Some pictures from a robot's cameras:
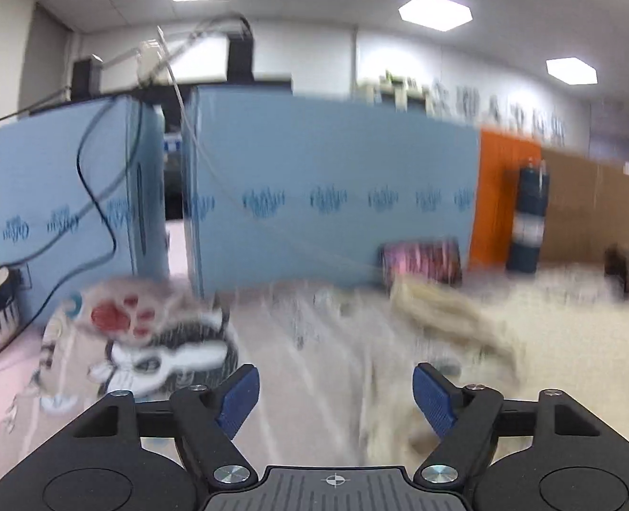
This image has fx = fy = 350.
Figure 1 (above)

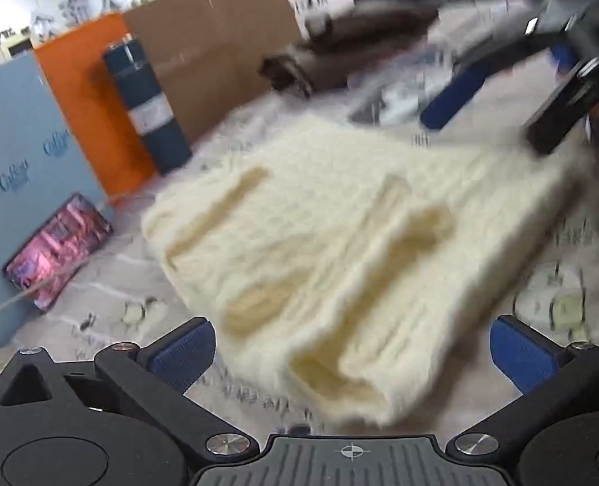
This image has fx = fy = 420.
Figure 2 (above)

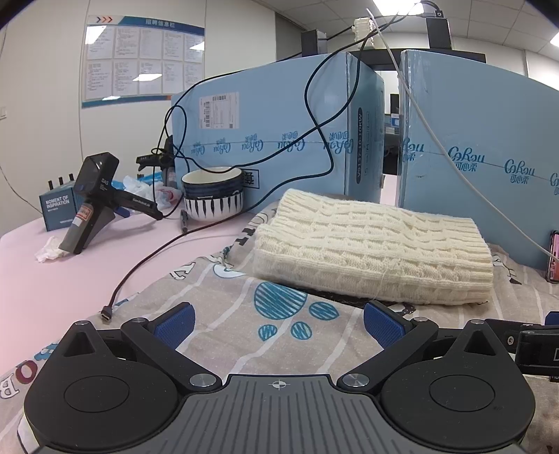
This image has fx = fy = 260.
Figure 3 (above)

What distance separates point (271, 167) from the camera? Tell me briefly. Depth: 44.6 cm.
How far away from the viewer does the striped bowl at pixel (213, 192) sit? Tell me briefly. 42.6 cm.
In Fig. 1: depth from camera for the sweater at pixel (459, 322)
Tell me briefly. The camera is 41.4 cm from the sweater at pixel (459, 322).
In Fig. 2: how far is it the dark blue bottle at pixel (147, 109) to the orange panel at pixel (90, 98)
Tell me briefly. About 10.6 cm.
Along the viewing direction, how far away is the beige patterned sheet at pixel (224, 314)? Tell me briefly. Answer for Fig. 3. Around 21.0 cm.
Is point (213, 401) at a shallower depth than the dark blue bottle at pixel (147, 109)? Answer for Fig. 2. Yep.
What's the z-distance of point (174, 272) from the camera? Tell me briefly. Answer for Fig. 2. The depth is 31.5 cm.
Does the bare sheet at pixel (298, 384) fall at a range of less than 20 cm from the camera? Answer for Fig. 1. Nope.
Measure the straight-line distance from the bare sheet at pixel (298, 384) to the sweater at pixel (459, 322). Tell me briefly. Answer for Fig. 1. It's about 22.6 cm.
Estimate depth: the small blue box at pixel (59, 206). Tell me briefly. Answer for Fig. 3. Estimated at 46.0 cm.
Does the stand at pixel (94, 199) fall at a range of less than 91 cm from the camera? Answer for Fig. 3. Yep.
